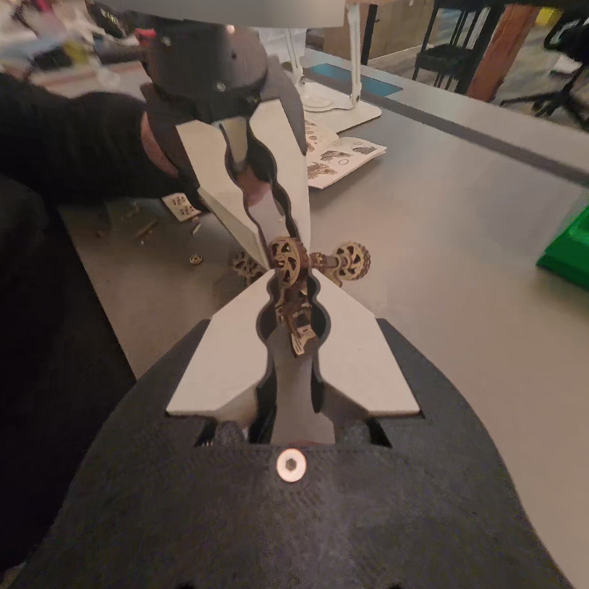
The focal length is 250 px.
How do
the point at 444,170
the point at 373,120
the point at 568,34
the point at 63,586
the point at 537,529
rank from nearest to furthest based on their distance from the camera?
the point at 63,586
the point at 537,529
the point at 444,170
the point at 373,120
the point at 568,34

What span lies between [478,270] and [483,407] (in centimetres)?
14.1

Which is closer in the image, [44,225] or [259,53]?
[259,53]

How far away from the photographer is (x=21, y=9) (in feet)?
3.463

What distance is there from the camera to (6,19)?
0.728 meters

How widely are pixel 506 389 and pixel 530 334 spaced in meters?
0.062

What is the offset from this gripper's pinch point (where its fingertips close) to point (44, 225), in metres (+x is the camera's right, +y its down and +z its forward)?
(-0.248, -0.053, 0.092)

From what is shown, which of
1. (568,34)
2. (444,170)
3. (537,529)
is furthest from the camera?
(568,34)

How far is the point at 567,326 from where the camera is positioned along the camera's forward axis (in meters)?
0.219

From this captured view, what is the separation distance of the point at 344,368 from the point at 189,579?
53mm

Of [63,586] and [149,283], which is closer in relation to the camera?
[63,586]

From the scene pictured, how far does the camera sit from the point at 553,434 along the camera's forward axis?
0.172 m

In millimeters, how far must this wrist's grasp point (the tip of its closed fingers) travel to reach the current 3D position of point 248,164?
108

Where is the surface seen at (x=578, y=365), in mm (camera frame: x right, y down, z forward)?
(230, 57, 200)

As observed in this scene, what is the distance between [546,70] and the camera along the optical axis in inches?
104.41

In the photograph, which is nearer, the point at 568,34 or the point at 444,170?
the point at 444,170

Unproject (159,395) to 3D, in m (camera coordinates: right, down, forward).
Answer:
(-0.036, 0.027, 0.066)

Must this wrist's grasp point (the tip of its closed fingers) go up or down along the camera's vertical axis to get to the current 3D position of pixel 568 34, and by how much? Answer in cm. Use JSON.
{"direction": "up", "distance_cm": 158.2}

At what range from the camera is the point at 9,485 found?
0.178 m

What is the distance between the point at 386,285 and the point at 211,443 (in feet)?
0.721

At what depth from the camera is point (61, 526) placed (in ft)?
0.146

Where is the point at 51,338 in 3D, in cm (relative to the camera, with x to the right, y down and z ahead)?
(-20.9, 3.8, 21.3)

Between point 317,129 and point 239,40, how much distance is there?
11.28 inches

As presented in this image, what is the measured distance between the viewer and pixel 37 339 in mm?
205

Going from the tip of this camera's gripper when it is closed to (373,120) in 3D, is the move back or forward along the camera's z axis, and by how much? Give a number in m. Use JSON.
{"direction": "forward", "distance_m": 0.309}

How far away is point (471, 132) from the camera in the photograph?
43.0 cm

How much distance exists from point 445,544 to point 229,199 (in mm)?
156
